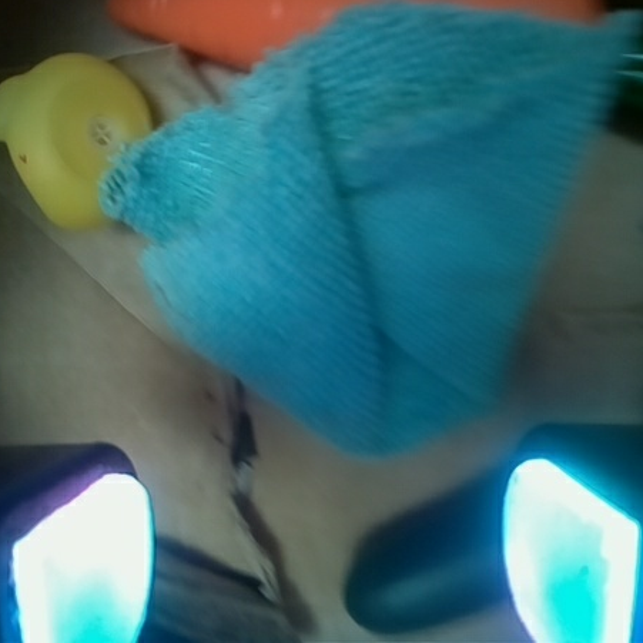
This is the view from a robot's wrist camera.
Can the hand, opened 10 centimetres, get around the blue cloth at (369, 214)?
Yes.
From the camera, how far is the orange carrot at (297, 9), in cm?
8.1 centimetres.
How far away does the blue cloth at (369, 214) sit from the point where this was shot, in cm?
9.0 centimetres.
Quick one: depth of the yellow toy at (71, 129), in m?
0.083 metres.
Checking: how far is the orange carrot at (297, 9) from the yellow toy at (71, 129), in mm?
46 millimetres.
